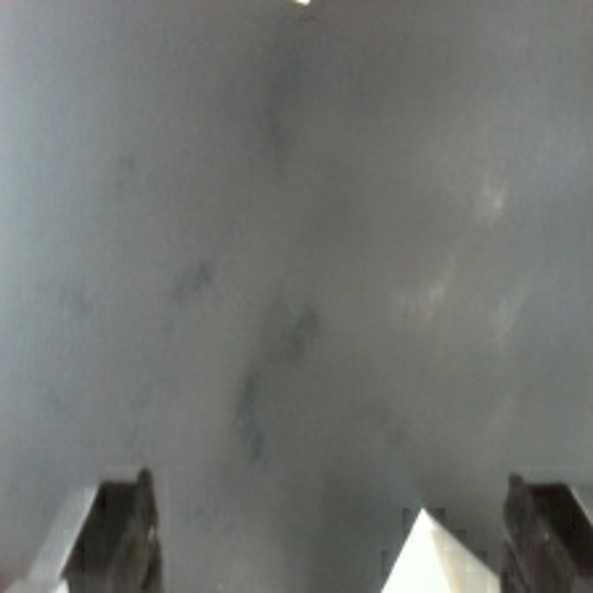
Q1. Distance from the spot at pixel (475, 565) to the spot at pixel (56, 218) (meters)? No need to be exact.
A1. Estimated: 0.18 m.

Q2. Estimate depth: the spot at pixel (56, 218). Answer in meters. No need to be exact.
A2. 0.13 m, roughly.

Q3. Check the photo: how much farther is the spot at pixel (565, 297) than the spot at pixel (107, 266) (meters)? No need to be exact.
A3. 0.02 m, approximately.

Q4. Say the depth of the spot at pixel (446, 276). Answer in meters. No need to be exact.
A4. 0.15 m or so.

